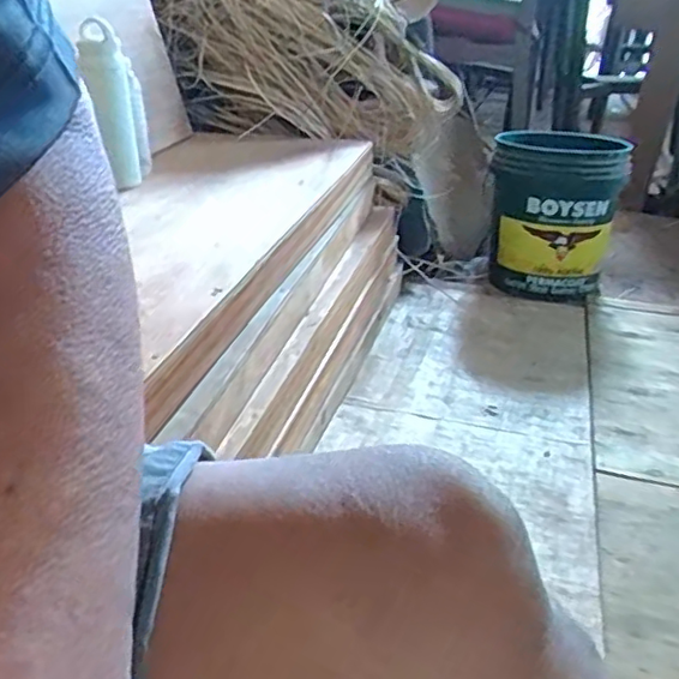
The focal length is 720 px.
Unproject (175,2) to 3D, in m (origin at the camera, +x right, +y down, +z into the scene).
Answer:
(-0.344, -0.706, 1.504)

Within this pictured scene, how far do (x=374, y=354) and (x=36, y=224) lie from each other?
1.152 m

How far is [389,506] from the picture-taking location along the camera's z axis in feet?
0.818

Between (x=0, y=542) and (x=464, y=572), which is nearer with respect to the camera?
(x=0, y=542)

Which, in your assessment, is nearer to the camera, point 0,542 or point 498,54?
point 0,542

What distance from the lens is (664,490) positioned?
1.010m

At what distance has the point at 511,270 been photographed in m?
1.688

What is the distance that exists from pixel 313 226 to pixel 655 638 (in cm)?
71.7

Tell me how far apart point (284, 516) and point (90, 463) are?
0.336 feet

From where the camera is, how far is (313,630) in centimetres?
23.5

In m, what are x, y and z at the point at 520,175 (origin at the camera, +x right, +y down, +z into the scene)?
(0.429, -0.389, 1.704)

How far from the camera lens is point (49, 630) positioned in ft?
0.465

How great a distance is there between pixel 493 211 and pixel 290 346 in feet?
3.473

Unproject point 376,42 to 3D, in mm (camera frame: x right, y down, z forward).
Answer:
(79, -642, 1550)

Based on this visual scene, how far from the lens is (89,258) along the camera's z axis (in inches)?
7.01

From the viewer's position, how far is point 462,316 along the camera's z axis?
4.897ft

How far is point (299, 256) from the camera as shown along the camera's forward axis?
103.1cm

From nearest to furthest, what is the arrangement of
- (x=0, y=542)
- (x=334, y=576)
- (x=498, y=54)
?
1. (x=0, y=542)
2. (x=334, y=576)
3. (x=498, y=54)

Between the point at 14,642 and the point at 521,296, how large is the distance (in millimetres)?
1599

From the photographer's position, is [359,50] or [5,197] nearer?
[5,197]

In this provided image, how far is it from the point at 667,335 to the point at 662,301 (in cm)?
20.9

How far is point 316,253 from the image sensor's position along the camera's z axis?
1.104 metres

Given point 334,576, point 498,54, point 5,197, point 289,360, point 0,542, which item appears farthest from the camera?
point 498,54
